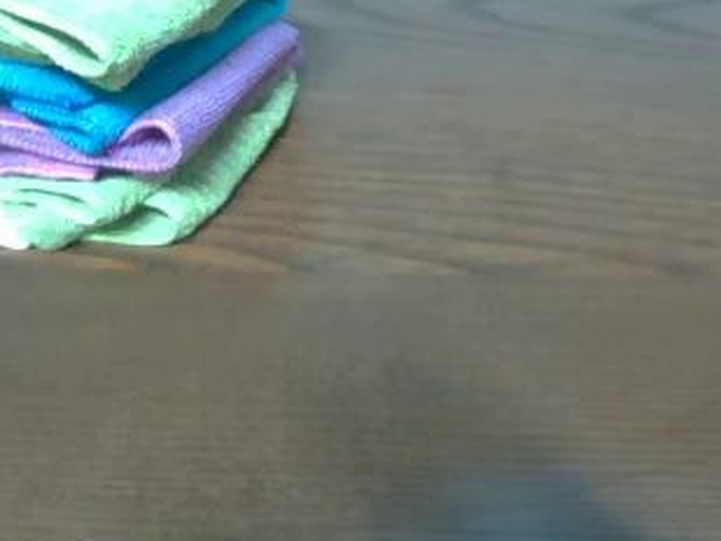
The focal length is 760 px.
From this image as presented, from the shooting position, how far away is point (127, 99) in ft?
0.99

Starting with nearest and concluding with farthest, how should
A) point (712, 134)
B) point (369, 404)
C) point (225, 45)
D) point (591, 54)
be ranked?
1. point (369, 404)
2. point (225, 45)
3. point (712, 134)
4. point (591, 54)

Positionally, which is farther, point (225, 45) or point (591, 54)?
point (591, 54)

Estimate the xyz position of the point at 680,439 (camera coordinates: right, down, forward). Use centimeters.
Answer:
(11.2, 5.9, 25.4)

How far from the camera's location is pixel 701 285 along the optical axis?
309 millimetres

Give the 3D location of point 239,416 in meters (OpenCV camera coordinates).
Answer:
(-0.042, 0.051, 0.266)

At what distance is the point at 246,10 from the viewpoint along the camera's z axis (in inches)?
14.30

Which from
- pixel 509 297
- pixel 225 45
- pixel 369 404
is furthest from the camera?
pixel 225 45

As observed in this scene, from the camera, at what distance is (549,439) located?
0.838 ft

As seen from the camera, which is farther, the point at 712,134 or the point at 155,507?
the point at 712,134

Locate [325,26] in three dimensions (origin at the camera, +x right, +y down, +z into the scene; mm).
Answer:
(-20, -148, 478)

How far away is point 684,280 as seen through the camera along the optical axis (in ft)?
1.02

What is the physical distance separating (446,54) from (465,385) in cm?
24.6

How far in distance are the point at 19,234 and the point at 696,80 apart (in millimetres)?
365

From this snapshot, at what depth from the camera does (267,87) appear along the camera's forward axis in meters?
0.38

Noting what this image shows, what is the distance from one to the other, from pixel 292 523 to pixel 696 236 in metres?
0.22

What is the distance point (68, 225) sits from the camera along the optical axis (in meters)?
0.32

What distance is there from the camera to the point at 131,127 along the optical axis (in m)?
0.30

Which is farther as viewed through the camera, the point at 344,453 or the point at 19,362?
the point at 19,362

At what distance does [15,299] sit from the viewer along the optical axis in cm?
31.0

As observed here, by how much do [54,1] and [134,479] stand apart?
166mm

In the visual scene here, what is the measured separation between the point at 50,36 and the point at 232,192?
104 millimetres

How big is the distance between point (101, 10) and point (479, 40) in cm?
25.0
